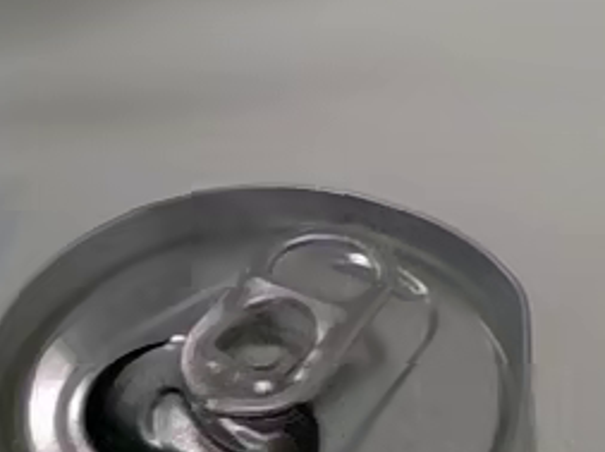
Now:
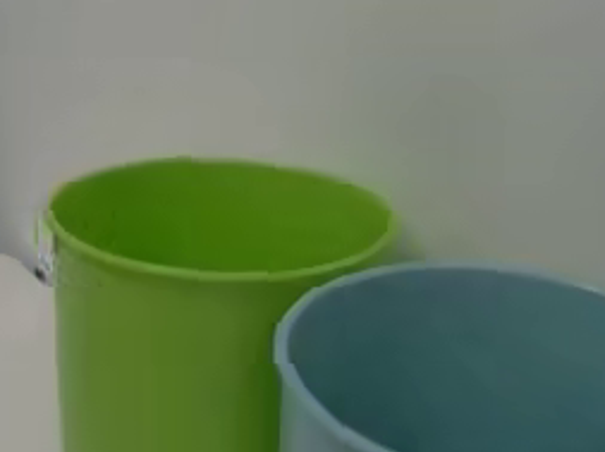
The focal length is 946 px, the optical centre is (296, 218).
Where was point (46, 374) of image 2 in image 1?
out of view
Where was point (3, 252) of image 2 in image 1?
out of view
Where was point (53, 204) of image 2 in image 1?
out of view
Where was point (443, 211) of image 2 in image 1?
out of view
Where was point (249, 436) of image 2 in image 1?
out of view
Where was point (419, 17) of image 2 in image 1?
out of view
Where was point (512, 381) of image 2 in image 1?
out of view
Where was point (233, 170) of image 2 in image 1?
out of view
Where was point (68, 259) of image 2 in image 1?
out of view
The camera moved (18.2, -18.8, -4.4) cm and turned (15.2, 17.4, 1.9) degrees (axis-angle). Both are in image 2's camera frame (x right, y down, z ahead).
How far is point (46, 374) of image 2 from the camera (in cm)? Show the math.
In image 1: out of view, so can't triangulate
Depth by eye: about 73.7 cm
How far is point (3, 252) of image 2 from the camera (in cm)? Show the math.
In image 1: out of view, so can't triangulate
Depth by eye: about 96.5 cm
